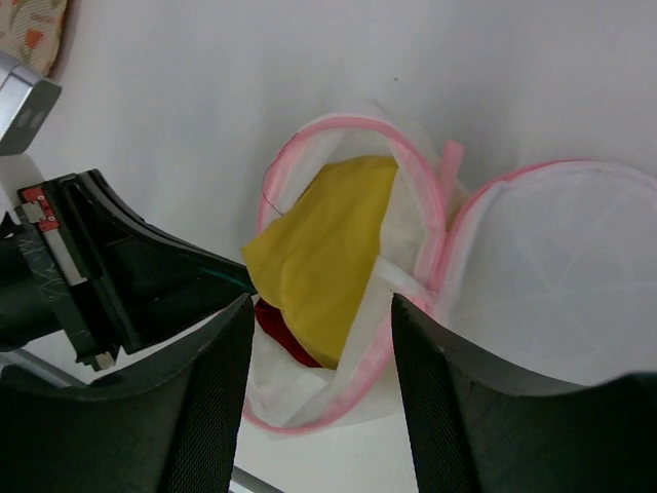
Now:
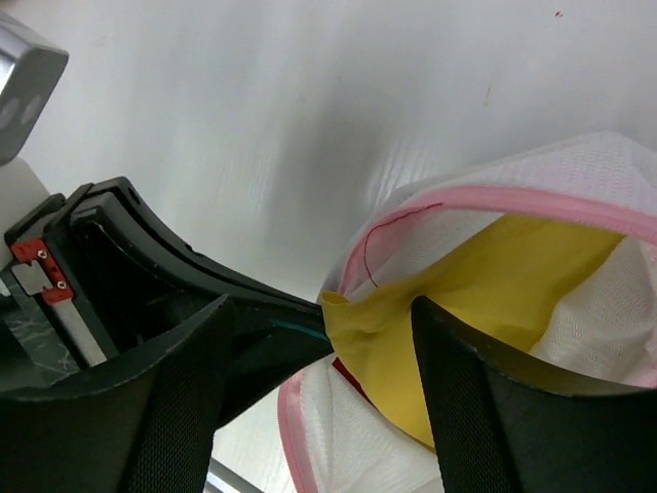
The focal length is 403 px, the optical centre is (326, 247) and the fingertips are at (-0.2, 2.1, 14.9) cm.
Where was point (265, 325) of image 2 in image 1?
[195, 271]
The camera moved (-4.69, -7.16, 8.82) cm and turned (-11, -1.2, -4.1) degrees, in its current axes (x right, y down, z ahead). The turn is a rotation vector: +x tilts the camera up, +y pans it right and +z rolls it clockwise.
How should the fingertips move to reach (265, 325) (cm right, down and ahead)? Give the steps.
In image 1: (195, 271)
Lens distortion: small
Without the rotation = (195, 271) rotated by (11, 1.2, 4.1) degrees = (205, 184)
Parallax in y = 184 − 325 = -141 px
Pixels from centre = 184 − 247 = -63 px
Depth = (focal length × move down − pixels from centre × move ahead) ÷ parallax = (403 × (-7.16) − (-63) × 8.82) ÷ (-141) = (-2885.48 − (-555.66)) ÷ (-141) = -2329.82 ÷ (-141) = 16.5 cm
Right of the camera = (x − centre x) × depth ÷ focal length = (265 − 326) × 16.5 ÷ 403 = -2.5 cm
Down from the camera = (y − centre y) × depth ÷ focal length = (325 − 247) × 16.5 ÷ 403 = 3.2 cm
From the fingertips = (right, down, depth) − fingertips = (-2.5, 3.2, 16.5) − (-0.2, 2.1, 14.9) = (-2.3, 1.1, 1.6) cm
Between the fingers? no
